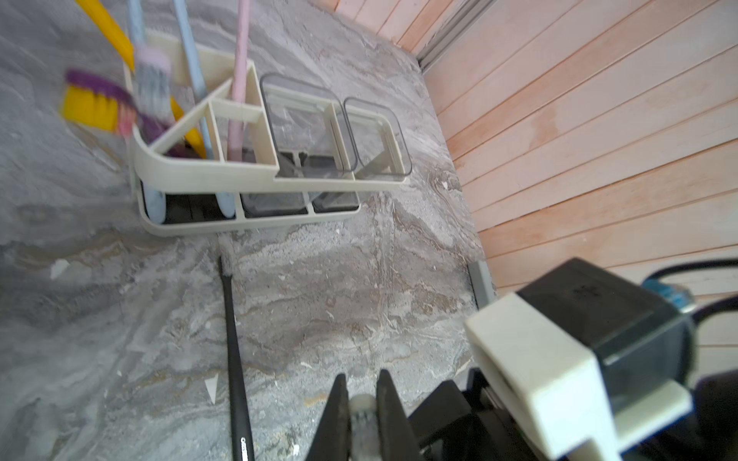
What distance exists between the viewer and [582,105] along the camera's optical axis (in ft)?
1.564

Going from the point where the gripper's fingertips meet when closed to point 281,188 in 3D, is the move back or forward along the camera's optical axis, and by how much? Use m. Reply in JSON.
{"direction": "forward", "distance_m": 0.100}

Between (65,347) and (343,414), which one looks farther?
(65,347)

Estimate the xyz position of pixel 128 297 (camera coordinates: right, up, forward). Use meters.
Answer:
(-0.174, -0.043, 0.192)

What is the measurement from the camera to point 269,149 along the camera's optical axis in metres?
0.174

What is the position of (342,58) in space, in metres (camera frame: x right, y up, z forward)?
(-0.034, 0.281, 0.437)

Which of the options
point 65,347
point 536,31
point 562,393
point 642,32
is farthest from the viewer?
point 536,31

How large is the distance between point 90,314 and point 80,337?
0.048 feet

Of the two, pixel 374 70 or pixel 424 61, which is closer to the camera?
pixel 374 70

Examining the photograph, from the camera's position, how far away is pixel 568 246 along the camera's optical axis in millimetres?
521

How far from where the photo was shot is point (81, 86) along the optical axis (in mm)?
73

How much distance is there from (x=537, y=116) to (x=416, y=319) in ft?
1.533

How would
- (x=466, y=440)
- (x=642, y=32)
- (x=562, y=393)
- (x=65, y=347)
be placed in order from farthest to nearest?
(x=642, y=32) → (x=65, y=347) → (x=466, y=440) → (x=562, y=393)

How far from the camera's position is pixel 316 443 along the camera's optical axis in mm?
64

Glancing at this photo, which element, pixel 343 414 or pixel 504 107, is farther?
pixel 504 107

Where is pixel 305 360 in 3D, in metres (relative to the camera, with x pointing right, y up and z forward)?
(-0.057, -0.118, 0.260)

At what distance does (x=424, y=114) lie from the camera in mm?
566

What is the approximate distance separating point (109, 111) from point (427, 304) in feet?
1.275

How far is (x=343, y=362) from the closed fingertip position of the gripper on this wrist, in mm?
206

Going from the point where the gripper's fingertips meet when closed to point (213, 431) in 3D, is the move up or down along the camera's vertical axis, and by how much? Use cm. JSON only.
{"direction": "down", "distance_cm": 9.2}

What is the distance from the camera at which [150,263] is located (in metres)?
0.206

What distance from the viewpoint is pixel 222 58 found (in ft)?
0.545

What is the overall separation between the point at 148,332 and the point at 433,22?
732 mm

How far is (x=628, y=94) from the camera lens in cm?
43.6

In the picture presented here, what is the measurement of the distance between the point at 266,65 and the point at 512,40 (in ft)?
1.687

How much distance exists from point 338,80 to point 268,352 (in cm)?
38.1

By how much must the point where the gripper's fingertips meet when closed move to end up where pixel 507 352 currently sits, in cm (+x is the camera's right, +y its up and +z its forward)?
(4.3, 1.8, -1.9)
